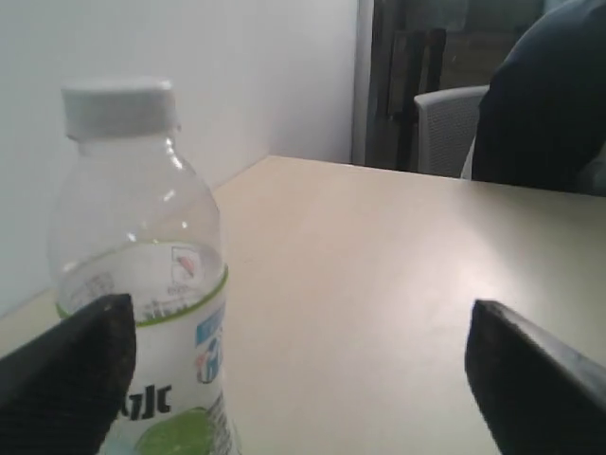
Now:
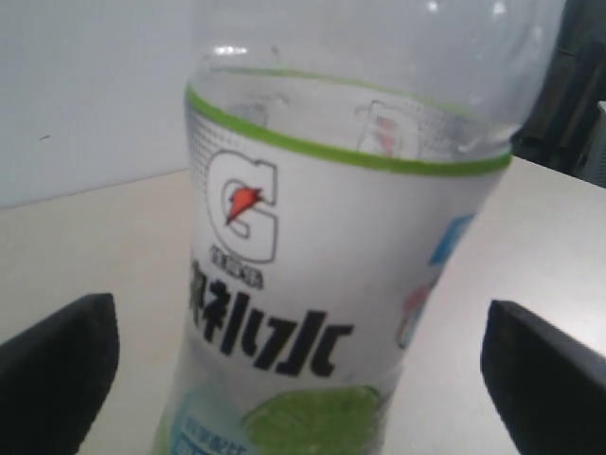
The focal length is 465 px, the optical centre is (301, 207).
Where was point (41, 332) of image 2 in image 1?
on the gripper
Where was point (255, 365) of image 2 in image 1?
[131, 419]
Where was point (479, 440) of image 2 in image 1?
[317, 404]
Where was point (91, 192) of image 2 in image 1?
[0, 317]
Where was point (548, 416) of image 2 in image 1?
on the gripper
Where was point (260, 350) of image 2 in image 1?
[130, 411]
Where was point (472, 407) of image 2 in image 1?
[313, 383]
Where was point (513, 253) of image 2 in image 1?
[349, 252]
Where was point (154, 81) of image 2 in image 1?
[28, 210]
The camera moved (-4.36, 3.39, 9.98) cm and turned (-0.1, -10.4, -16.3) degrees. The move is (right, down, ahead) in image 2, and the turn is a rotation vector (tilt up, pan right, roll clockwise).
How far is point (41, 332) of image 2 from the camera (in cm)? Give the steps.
Same point in image 1: it moves with the camera, so can't triangulate
Depth by eye ≈ 9.3 cm
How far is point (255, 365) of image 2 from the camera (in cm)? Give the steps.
Same point in image 1: (131, 419)
Lens distortion: small
Without the rotation = (131, 419) rotated by (0.1, 10.4, 16.3) degrees = (172, 364)
Parallax in x = 172 − 255 = -83 px
Pixels from centre = 172 − 301 = -129 px
Depth = (focal length × move right − pixels from centre × move ahead) / parallax = (465 × (-4.36) − (-129) × 9.98) / (-83) = (-2027.4 − (-1287.42)) / (-83) = -739.98 / (-83) = 8.9 cm
